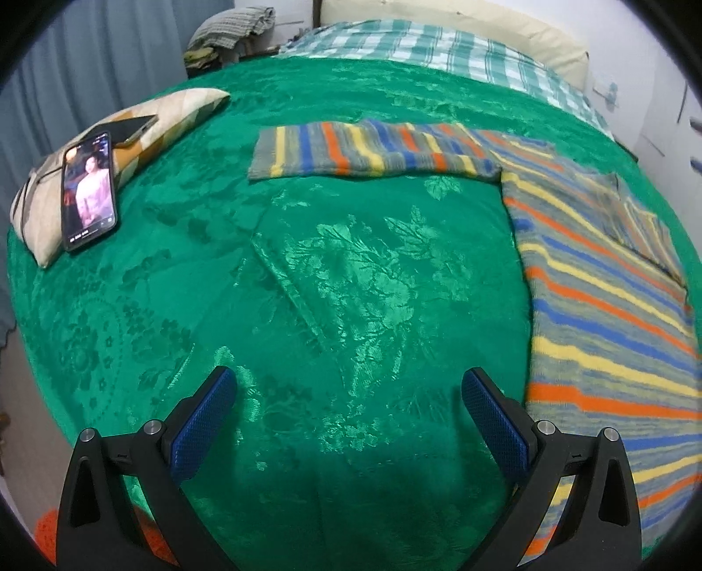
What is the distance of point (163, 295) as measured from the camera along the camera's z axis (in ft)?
0.45

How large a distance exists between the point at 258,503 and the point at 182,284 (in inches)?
4.93

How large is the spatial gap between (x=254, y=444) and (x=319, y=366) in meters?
0.05

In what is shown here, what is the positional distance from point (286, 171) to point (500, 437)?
219 millimetres

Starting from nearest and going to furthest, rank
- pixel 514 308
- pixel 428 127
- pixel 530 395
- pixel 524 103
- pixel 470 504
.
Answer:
pixel 470 504 < pixel 530 395 < pixel 514 308 < pixel 428 127 < pixel 524 103

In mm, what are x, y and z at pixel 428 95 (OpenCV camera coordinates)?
(143, -340, 366)

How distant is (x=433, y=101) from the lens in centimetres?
32.4

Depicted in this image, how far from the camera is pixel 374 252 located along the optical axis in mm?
156

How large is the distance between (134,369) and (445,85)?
72.4cm

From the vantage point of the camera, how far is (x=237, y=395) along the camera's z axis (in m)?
0.11

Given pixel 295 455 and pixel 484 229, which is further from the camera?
pixel 484 229

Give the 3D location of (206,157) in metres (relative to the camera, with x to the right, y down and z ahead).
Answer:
(-0.150, -0.144, 0.239)

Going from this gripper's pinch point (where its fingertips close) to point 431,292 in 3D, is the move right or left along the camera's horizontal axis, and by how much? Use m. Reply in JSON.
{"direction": "right", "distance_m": 0.046}

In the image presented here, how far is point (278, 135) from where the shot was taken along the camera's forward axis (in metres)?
0.24

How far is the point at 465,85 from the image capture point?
52.9cm

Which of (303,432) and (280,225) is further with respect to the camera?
(280,225)

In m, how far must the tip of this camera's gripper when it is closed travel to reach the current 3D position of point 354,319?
0.02

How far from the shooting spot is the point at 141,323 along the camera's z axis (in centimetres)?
12.4

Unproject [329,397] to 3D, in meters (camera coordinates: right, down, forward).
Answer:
(-0.007, 0.046, 0.111)

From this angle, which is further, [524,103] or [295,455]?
[524,103]

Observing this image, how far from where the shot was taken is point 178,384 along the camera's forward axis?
0.351 feet

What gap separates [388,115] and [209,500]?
1.274 ft

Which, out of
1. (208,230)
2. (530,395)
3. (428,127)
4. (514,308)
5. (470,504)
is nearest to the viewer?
(470,504)

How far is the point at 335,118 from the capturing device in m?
0.27

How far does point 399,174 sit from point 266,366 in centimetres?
17.8

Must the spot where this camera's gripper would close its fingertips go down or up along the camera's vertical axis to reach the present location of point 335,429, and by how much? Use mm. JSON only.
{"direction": "down", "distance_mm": 23}

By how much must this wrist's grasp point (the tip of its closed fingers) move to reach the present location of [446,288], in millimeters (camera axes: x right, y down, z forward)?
(56, -36, 13)
